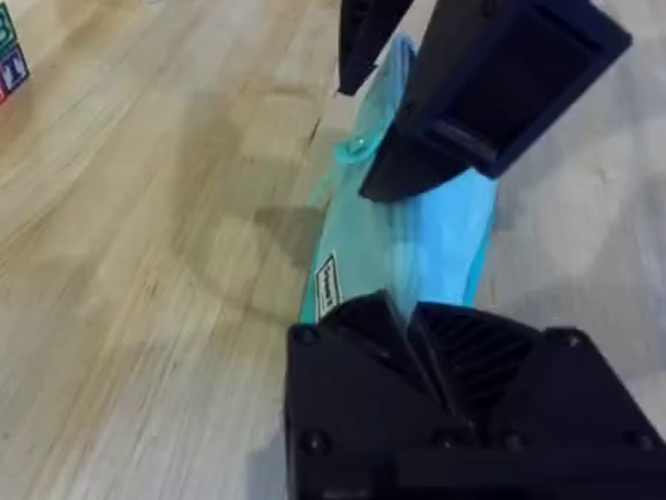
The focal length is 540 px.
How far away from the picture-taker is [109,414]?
25.3 cm

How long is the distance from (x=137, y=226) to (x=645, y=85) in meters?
0.438

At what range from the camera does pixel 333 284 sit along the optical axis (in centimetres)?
23.8

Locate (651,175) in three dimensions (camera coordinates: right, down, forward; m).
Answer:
(0.229, -0.053, 0.416)

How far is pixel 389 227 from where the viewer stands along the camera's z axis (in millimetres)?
217

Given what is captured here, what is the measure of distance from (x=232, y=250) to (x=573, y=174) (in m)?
0.252

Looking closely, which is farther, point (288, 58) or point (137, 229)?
point (288, 58)

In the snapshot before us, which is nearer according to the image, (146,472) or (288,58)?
(146,472)

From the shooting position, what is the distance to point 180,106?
40.1 cm

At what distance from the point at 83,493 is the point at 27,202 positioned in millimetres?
187

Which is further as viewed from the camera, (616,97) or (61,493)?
(616,97)

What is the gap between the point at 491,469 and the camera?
0.093m

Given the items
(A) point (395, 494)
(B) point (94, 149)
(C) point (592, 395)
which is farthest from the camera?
(B) point (94, 149)

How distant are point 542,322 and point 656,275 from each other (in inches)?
3.62

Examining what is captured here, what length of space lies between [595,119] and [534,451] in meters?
0.416

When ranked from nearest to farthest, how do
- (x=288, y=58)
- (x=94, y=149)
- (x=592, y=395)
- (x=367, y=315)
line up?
(x=592, y=395)
(x=367, y=315)
(x=94, y=149)
(x=288, y=58)

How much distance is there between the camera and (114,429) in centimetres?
24.9

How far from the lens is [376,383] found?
125 millimetres

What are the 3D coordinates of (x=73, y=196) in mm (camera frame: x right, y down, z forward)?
(-166, -34, 333)

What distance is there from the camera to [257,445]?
25.5cm

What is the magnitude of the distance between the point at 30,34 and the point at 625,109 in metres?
0.493

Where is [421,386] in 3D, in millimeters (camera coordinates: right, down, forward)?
(20, 32, 127)

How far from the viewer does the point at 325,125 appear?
0.406 meters
